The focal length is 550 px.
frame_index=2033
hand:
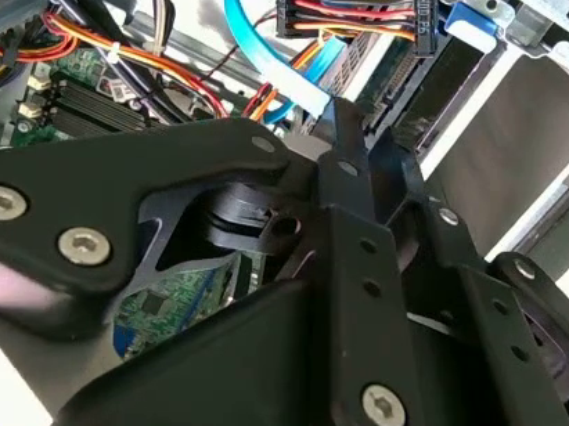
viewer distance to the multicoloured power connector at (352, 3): 16.1 centimetres
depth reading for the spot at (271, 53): 17.6 centimetres
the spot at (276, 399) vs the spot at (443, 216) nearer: the spot at (276, 399)
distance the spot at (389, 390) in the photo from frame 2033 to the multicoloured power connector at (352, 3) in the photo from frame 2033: 12.6 centimetres
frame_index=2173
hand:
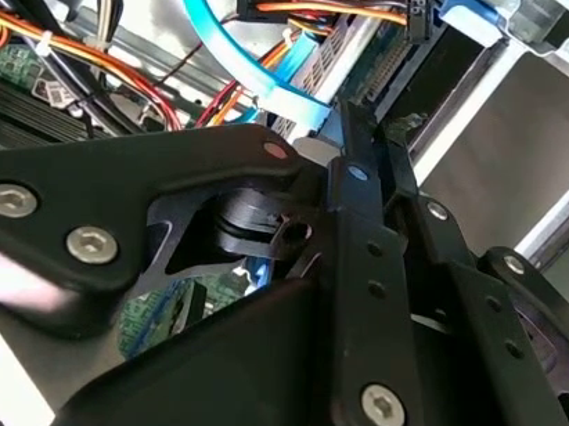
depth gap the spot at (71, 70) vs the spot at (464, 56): 7.6 centimetres
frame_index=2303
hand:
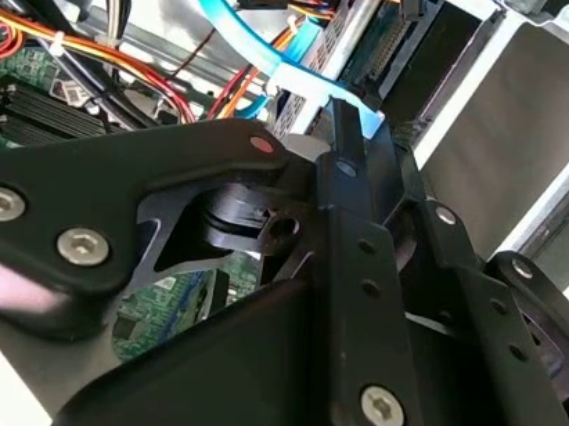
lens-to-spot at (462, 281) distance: 9.5 centimetres
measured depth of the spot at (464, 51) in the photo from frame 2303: 16.1 centimetres
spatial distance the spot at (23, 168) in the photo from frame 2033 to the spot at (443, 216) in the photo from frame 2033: 8.9 centimetres
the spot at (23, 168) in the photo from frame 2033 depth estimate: 8.0 centimetres
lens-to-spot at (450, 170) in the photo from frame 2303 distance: 28.8 centimetres
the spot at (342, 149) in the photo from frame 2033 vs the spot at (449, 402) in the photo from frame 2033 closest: the spot at (449, 402) in the photo from frame 2033
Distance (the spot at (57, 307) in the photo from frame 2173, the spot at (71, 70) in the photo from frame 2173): 18.8 centimetres
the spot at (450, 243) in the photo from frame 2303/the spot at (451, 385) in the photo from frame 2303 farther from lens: the spot at (450, 243) in the photo from frame 2303
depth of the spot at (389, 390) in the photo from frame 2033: 6.7 centimetres
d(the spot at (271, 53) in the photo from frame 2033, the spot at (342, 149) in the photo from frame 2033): 6.5 centimetres
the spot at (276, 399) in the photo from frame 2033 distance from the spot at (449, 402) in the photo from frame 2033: 2.7 centimetres
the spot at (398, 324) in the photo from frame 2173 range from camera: 7.8 centimetres
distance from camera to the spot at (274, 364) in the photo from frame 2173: 7.3 centimetres
